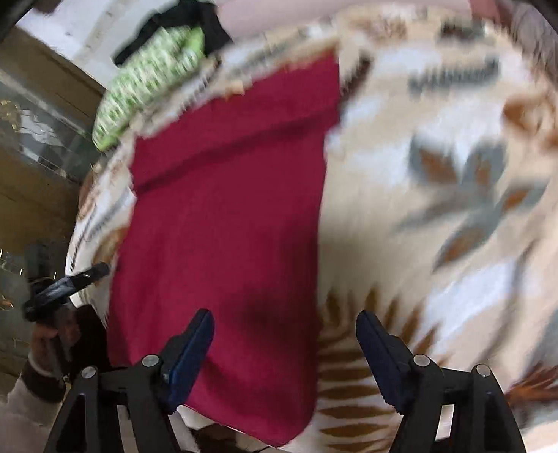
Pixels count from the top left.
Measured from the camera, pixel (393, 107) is 9.2 inches away.
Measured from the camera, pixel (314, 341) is 6.6 inches away.
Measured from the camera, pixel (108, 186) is 22.6 inches away.
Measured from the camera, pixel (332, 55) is 13.4 inches away.
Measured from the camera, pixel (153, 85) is 19.8 inches away.
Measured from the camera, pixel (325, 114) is 9.8 inches away.
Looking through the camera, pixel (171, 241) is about 11.5 inches away.
